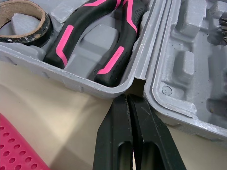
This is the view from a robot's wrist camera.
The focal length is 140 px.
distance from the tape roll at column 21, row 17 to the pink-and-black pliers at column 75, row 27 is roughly 43 mm
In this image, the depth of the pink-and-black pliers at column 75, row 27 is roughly 98 mm.
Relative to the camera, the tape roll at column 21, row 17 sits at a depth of 101 mm.
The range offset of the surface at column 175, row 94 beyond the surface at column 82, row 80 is 22 mm.
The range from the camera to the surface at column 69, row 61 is 100 mm.
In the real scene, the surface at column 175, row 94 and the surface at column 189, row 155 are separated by 40 mm, point to point.
